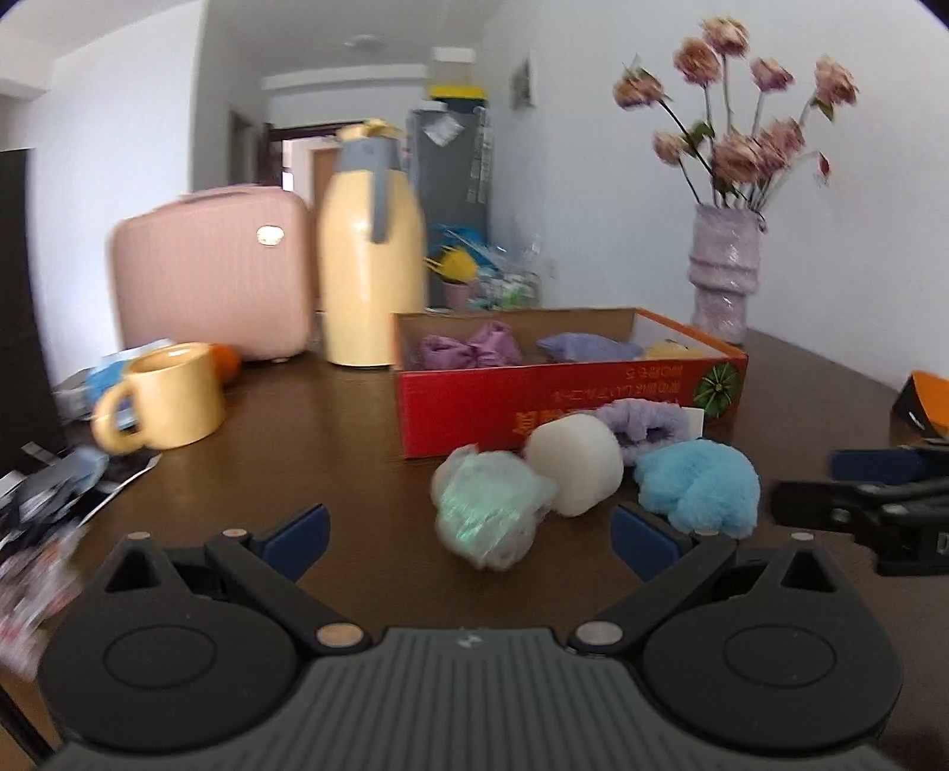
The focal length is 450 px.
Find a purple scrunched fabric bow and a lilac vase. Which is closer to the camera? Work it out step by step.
Purple scrunched fabric bow: pixel (492, 346), depth: about 47.7 cm
Lilac vase: pixel (726, 247), depth: about 61.5 cm
Comparison: 47.7 < 61.5
Answer: purple scrunched fabric bow
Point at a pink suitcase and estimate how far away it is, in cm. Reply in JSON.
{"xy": [215, 266], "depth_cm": 47.9}
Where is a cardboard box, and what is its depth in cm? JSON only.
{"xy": [446, 408], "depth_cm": 32.2}
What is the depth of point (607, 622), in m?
0.063
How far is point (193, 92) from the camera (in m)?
1.809
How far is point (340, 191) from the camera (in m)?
0.477
